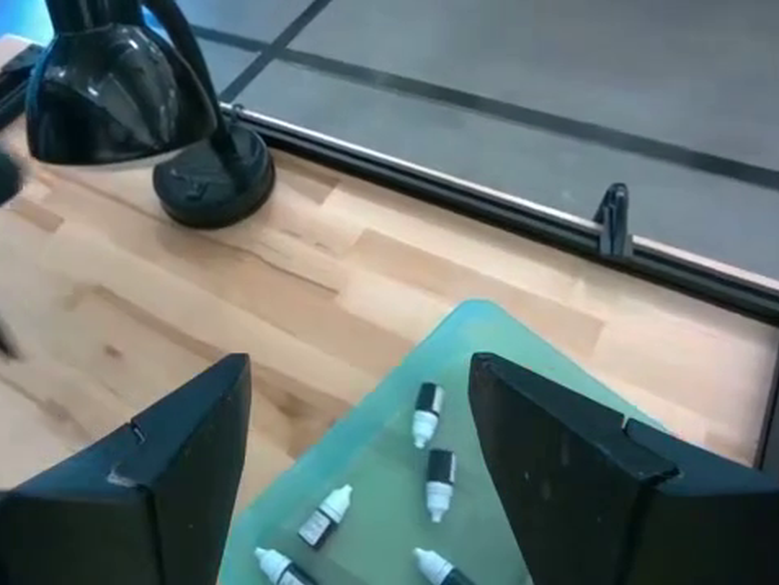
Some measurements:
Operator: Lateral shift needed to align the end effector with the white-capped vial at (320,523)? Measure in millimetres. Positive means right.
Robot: -11
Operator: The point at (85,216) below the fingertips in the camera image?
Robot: no
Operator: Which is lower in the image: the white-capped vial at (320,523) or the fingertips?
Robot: the white-capped vial at (320,523)
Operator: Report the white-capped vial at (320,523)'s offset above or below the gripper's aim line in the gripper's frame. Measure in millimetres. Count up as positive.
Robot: -227
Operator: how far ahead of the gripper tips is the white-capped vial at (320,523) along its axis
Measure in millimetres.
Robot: 195
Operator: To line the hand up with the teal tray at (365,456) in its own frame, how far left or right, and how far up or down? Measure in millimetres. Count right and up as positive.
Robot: [22, -202]
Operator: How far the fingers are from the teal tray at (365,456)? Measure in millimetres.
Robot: 311
